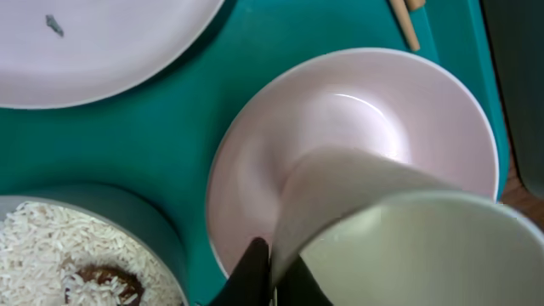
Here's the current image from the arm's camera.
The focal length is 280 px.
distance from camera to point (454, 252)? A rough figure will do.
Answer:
100 mm
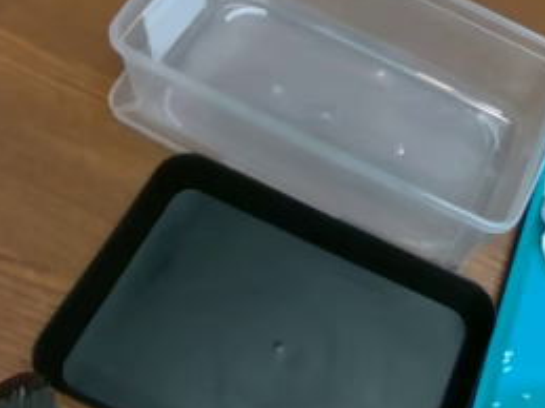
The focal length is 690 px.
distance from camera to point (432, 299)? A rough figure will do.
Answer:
519 mm
